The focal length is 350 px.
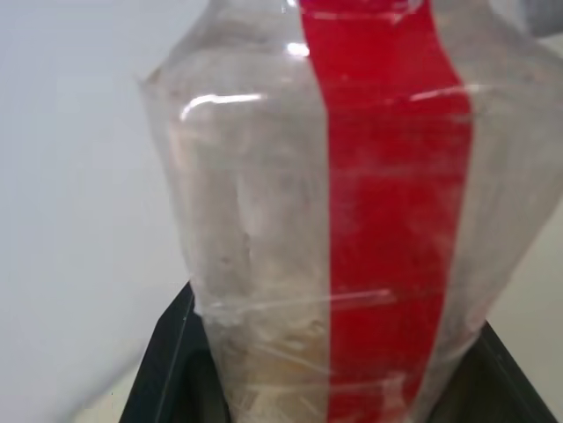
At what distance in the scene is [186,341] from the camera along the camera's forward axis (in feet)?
0.20

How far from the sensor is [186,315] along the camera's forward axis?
0.07 m

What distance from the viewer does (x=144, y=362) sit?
64 mm

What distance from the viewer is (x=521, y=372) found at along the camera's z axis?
0.201 feet

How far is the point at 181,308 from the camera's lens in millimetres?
67

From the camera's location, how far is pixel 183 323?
64 millimetres

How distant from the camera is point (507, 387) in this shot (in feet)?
0.19
